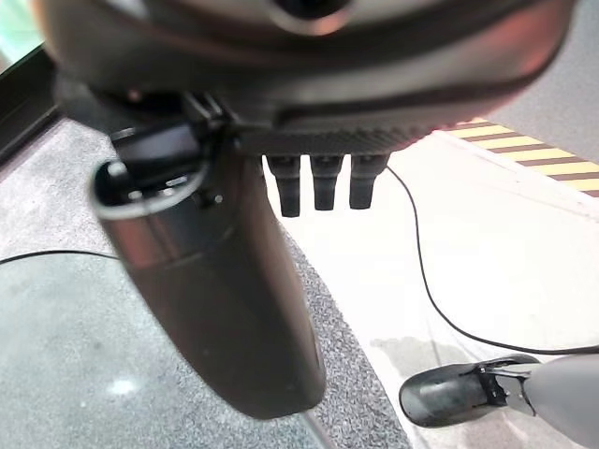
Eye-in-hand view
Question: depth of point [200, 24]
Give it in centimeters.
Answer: approx. 4 centimeters

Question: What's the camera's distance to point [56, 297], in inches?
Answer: approx. 23 inches

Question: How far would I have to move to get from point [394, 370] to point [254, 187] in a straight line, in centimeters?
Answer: approx. 54 centimeters

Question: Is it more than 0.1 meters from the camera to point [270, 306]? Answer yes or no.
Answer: no

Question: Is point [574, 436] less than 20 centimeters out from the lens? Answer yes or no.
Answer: no

